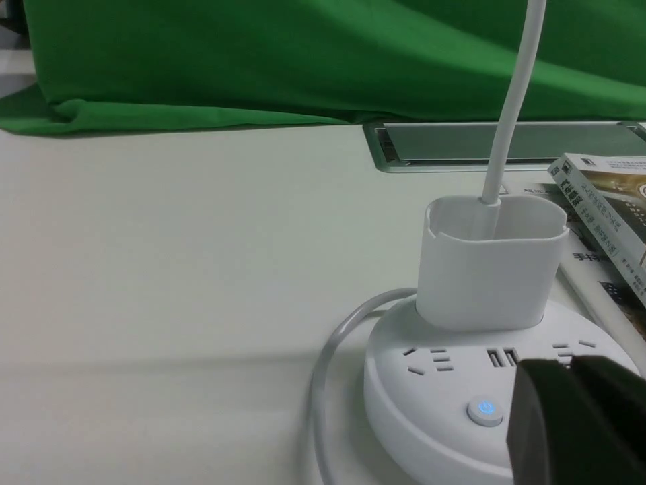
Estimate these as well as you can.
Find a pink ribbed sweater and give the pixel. No pink ribbed sweater in this image
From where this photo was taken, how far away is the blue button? 265 millimeters
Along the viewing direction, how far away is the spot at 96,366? 334 millimeters
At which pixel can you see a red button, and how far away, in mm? Not visible
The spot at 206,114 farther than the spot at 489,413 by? 366 millimeters
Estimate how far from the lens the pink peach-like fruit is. Not in frame
